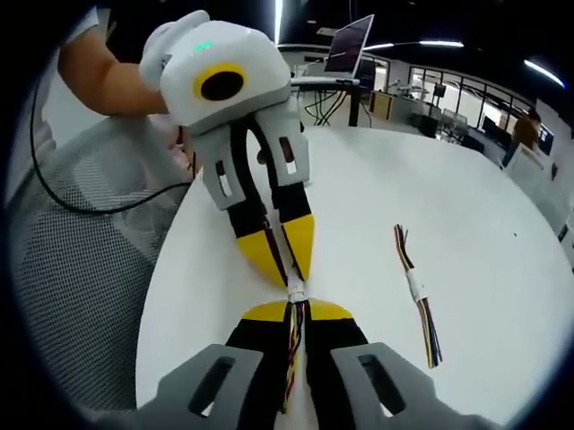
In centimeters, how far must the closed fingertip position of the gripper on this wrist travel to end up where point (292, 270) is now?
2.8

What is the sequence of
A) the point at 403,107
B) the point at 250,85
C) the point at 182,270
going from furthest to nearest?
the point at 403,107, the point at 182,270, the point at 250,85

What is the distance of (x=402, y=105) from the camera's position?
3.590 metres

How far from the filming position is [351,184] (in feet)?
0.888

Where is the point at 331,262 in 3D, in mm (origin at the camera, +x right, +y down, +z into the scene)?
(35, 40, 171)

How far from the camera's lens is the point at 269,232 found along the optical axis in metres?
0.132

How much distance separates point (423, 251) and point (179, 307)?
9.91 inches

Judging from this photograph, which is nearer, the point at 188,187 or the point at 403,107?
the point at 188,187

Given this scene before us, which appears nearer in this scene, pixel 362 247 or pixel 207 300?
pixel 207 300

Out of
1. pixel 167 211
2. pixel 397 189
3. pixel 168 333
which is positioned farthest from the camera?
pixel 397 189

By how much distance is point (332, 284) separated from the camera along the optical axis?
15.4 centimetres

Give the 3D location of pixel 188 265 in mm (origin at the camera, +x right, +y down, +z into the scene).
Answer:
(-105, 47, 165)

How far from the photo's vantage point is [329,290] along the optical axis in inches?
5.87

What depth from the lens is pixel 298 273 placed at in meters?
0.142

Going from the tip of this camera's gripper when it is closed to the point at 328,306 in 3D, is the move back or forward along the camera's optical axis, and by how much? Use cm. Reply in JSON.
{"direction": "back", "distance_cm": 2.8}

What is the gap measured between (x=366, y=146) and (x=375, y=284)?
0.347m

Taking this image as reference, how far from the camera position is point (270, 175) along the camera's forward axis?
131 millimetres

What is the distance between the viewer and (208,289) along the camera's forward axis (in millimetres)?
147

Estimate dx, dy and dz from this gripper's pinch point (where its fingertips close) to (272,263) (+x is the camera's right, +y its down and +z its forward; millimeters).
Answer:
(-27, -24, 2)

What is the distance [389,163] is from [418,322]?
304 millimetres

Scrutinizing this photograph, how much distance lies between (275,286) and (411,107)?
552.7 cm

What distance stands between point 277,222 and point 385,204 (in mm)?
145

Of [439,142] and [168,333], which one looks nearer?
[168,333]

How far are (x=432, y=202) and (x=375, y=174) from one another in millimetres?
110

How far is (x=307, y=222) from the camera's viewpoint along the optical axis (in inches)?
4.92

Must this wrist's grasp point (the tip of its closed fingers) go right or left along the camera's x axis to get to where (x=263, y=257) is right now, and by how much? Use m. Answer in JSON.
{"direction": "left", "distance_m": 0.033}

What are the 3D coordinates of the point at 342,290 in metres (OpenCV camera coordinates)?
(0.040, 0.060, 0.149)
